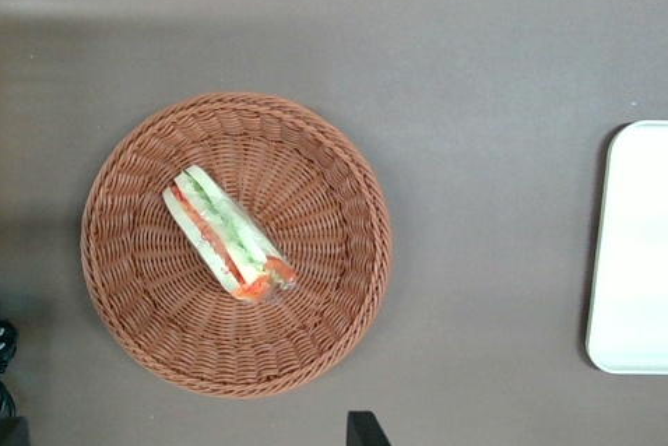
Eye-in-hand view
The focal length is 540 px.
Would you mind estimating how wide the sandwich located at column 228, row 234 is?
[a] 99 mm [b] 55 mm
Answer: [b]
Please tell me the depth of the sandwich located at column 228, row 234 as seen from the camera.
[a] 138 mm [b] 466 mm [c] 75 mm [d] 253 mm
Answer: [b]
